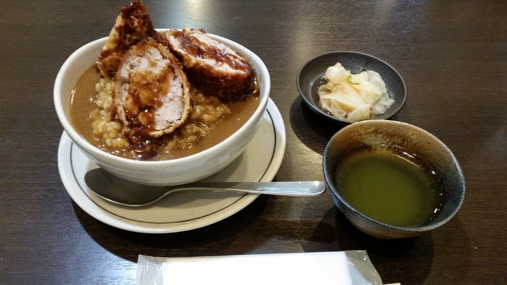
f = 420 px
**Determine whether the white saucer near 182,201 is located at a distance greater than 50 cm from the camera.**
no

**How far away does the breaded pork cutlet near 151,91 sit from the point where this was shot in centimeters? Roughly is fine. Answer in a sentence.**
The breaded pork cutlet near 151,91 sits about 31 cm away.

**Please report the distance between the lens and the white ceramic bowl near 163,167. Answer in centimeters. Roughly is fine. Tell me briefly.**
Approximately 26 cm.

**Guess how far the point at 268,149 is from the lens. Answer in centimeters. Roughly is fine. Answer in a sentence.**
That's 34 cm.

